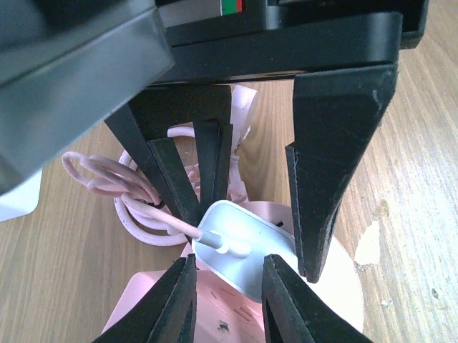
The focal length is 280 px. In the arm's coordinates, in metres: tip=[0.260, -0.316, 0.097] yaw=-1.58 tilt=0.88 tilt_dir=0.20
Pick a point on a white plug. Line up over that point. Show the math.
White plug: pixel (247, 246)
Where the gripper would land: (235, 276)
Offset right in the picture ≈ 0.005 m
Offset up in the picture ≈ 0.010 m
Picture right, in the arm's axes = (cos(yaw), sin(yaw)) = (cos(-1.58), sin(-1.58)) = (-0.009, -1.000)
Picture up, in the arm's axes = (-sin(yaw), cos(yaw)) = (1.000, -0.009)
Move = offset right * picture right + offset up * picture up = 0.005 * (-0.009, -1.000) + 0.010 * (1.000, -0.009) = (0.010, -0.005) m
Target = tip + move = (0.260, -0.316) + (0.010, -0.005) = (0.270, -0.321) m
Length of the move = sqrt(0.010^2 + (-0.005)^2) = 0.011 m
Already lined up (within 0.02 m)? 0.011 < 0.02, so yes
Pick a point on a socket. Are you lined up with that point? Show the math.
Socket: pixel (247, 223)
Where the gripper would land: (235, 276)
Offset right in the picture ≈ 0.005 m
Offset up in the picture ≈ 0.019 m
Picture right, in the arm's axes = (cos(yaw), sin(yaw)) = (cos(-1.58), sin(-1.58)) = (-0.009, -1.000)
Picture up, in the arm's axes = (-sin(yaw), cos(yaw)) = (1.000, -0.009)
Move = offset right * picture right + offset up * picture up = 0.005 * (-0.009, -1.000) + 0.019 * (1.000, -0.009) = (0.019, -0.005) m
Target = tip + move = (0.260, -0.316) + (0.019, -0.005) = (0.279, -0.321) m
Length of the move = sqrt(0.019^2 + (-0.005)^2) = 0.01965 m
Lined up (within 0.02 m)? 0.01965 < 0.02, so yes
